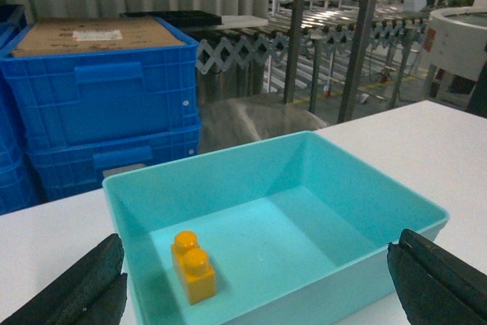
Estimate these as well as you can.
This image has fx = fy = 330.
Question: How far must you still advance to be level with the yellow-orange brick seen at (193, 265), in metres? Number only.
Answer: 0.170

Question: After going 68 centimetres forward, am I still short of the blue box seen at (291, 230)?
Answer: no

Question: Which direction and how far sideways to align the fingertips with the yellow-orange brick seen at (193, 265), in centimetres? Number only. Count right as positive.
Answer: -4.9

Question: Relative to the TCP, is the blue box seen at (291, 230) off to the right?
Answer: yes

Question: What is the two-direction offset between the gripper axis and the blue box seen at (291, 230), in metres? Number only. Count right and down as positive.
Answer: (0.077, 0.256)

